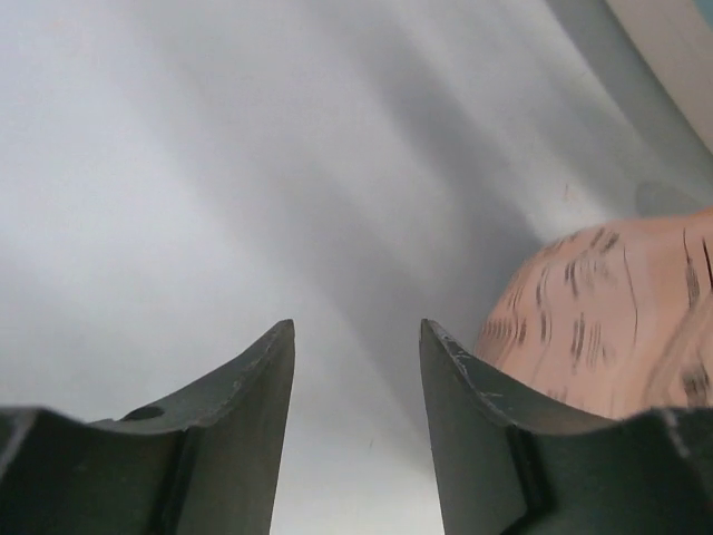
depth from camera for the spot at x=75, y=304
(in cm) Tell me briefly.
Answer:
The distance from the camera to the spot at x=75, y=304 is 28.3 cm.
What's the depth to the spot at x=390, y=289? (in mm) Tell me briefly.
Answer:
In camera coordinates, the spot at x=390, y=289 has a depth of 334 mm.
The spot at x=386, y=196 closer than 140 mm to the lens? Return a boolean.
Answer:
false
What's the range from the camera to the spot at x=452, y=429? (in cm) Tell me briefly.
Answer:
The spot at x=452, y=429 is at a depth of 9.9 cm.
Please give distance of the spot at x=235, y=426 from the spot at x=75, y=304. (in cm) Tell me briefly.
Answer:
As the crow flies, the spot at x=235, y=426 to the spot at x=75, y=304 is 25.9 cm.
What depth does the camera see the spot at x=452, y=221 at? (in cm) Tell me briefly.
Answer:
Seen from the camera, the spot at x=452, y=221 lies at a depth of 35.2 cm.
